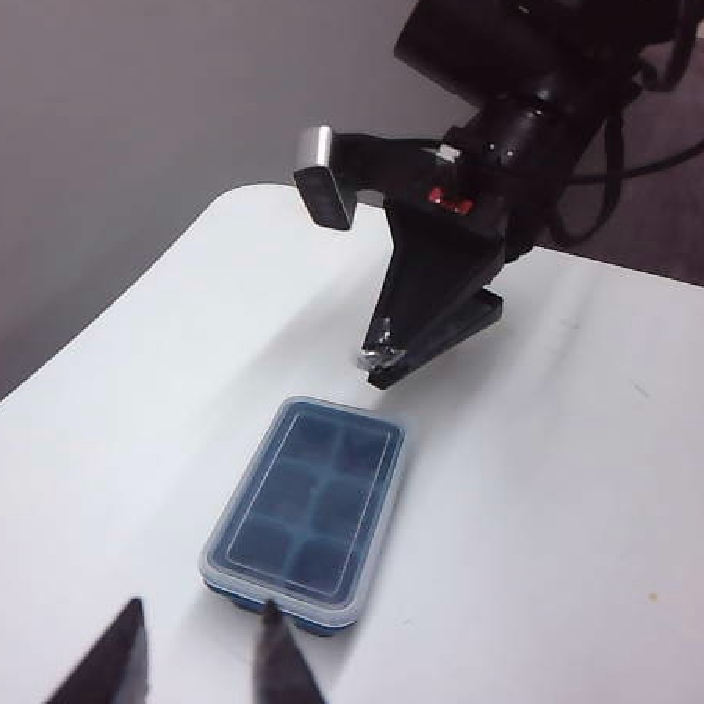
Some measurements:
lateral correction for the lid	Right
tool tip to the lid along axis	15.8 cm
